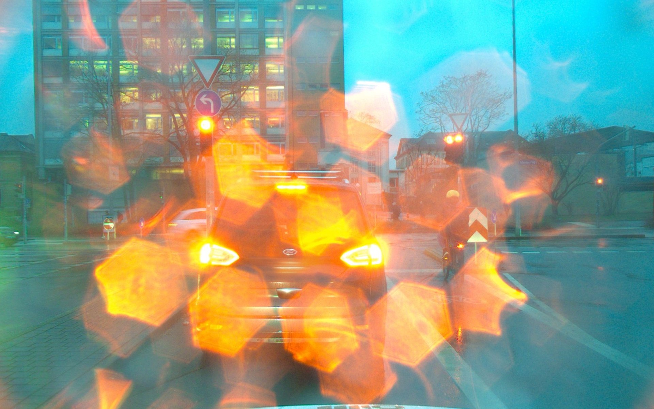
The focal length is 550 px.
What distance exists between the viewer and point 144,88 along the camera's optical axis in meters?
12.2

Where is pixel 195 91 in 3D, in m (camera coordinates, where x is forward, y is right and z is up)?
(12.45, -3.10, 2.36)

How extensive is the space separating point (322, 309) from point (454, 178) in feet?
28.1

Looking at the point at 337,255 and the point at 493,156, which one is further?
the point at 493,156

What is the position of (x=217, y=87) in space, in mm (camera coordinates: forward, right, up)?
(12557, -2623, 2484)

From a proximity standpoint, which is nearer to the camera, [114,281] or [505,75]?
[505,75]

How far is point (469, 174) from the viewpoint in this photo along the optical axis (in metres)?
12.5

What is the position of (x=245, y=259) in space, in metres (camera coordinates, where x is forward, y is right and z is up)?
(4.64, -0.74, -0.47)

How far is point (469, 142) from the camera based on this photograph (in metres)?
12.5

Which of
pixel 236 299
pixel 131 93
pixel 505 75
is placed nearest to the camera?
pixel 236 299

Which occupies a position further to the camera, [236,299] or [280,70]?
[280,70]

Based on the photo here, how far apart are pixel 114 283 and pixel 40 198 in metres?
43.5

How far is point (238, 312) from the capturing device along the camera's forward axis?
15.0 feet

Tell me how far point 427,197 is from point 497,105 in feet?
8.14

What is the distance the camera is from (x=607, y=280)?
11074mm

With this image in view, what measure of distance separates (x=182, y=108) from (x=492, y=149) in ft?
27.5

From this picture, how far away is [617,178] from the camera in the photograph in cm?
4485

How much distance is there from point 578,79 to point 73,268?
2470 cm

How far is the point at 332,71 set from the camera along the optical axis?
41.9ft

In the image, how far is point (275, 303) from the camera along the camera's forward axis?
462 centimetres

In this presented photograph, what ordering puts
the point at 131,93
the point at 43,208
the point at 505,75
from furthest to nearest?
1. the point at 43,208
2. the point at 505,75
3. the point at 131,93

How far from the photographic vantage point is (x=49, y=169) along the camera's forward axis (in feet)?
252

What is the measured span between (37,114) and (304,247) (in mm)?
83097
